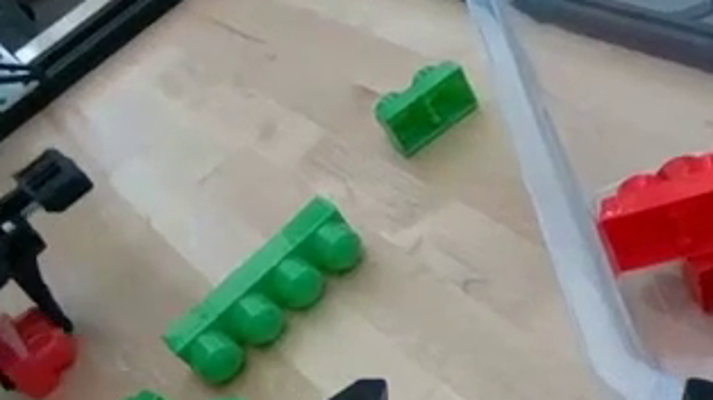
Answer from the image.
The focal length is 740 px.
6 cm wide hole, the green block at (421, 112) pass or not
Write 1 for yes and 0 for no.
1
